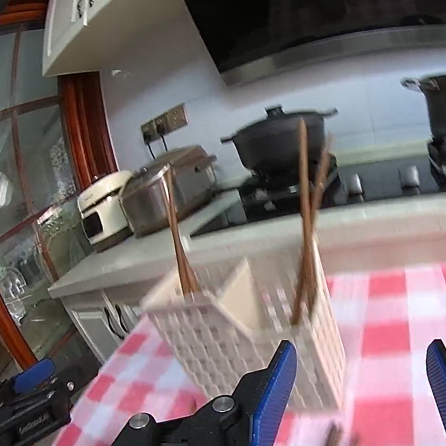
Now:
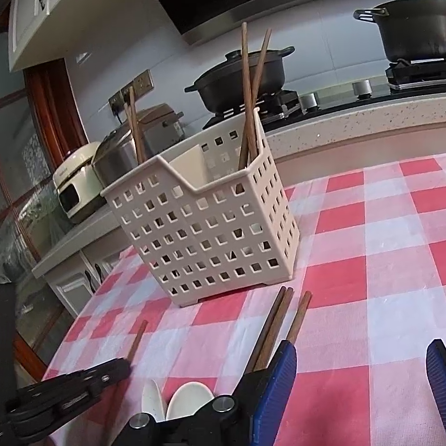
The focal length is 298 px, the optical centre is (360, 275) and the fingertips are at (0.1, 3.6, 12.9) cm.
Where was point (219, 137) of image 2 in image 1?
[269, 254]
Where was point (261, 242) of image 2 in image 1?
[316, 385]
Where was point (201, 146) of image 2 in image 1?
[250, 262]
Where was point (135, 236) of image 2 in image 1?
[178, 349]
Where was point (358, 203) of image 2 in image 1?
[402, 319]
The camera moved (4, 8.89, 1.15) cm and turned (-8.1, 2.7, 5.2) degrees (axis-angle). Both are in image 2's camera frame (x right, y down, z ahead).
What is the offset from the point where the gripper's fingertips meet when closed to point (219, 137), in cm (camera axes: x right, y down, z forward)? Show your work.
In image 1: (269, 254)
Lens distortion: too large to triangulate
Estimated depth ≈ 24.5 cm
Right of the camera ≈ -13.8 cm
Down from the camera ≈ -13.5 cm
From the fingertips = (right, down, depth) - fingertips = (-13.8, -13.5, 24.5) - (0.1, 3.6, 12.9) = (-13.9, -17.1, 11.6) cm
If I closed now, would that point be between the fingertips? no
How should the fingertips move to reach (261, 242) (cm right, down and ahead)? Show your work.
In image 1: (316, 385)
Lens distortion: too large to triangulate
Estimated depth ≈ 23.5 cm
Right of the camera ≈ -8.1 cm
Down from the camera ≈ -2.7 cm
From the fingertips = (right, down, depth) - fingertips = (-8.1, -2.7, 23.5) - (0.1, 3.6, 12.9) = (-8.2, -6.3, 10.6) cm
If I closed now, would that point be between the fingertips? no
